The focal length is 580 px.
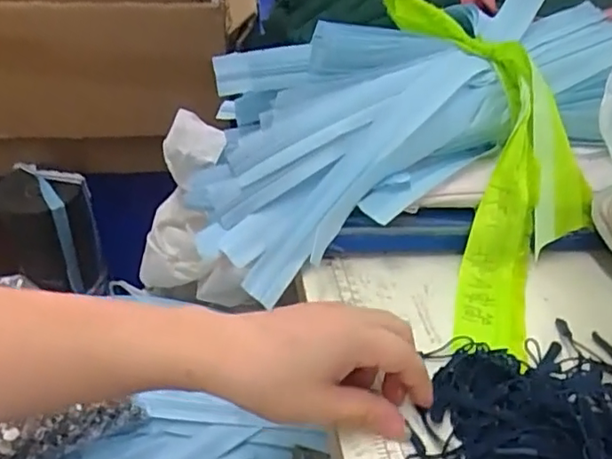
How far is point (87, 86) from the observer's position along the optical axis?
896 mm

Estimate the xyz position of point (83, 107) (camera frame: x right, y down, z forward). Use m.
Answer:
(-0.341, -0.187, 0.913)

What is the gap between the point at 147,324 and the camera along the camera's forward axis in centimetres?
34.1

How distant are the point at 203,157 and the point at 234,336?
320 mm

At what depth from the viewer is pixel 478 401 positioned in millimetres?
369

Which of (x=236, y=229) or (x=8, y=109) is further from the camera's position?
(x=8, y=109)

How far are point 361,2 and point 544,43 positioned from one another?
8.33 inches

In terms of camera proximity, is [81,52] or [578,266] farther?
[81,52]

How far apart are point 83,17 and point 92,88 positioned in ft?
0.340

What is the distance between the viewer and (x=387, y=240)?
49.3 centimetres

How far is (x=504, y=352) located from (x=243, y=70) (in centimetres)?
31.8

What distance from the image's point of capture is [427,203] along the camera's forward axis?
49.7cm

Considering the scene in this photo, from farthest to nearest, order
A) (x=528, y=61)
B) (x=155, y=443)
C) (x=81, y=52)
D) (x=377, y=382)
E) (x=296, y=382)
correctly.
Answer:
(x=81, y=52), (x=155, y=443), (x=528, y=61), (x=377, y=382), (x=296, y=382)

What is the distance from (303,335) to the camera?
330 millimetres

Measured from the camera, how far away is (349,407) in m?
0.349

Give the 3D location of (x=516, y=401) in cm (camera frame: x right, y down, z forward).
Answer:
(13.5, 11.1, 36.9)

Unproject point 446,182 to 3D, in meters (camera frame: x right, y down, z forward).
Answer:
(0.121, -0.040, 0.496)

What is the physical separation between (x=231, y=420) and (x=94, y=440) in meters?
0.136

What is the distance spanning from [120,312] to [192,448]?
0.336m

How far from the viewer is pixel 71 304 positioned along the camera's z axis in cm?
34.8

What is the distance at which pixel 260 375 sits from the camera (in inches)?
12.87

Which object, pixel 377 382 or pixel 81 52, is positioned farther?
pixel 81 52

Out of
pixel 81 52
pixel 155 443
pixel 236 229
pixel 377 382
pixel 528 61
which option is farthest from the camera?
pixel 81 52
